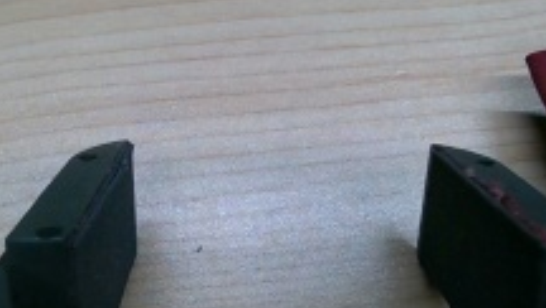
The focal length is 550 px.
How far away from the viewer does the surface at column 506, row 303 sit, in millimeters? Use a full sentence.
The surface at column 506, row 303 has a depth from the camera of 75 millimeters.
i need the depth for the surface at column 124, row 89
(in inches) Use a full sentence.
The surface at column 124, row 89 has a depth from the camera of 5.0 inches.
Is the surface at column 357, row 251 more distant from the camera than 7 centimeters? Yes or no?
Yes.
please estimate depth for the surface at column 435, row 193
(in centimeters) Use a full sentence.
Relative to the camera, the surface at column 435, row 193 sits at a depth of 9.2 centimeters.
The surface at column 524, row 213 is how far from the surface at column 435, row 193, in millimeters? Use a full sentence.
In the real scene, the surface at column 435, row 193 and the surface at column 524, row 213 are separated by 18 millimeters, point to point.
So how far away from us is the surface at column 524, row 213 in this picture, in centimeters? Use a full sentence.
From the lens, the surface at column 524, row 213 is about 7.5 centimeters away.
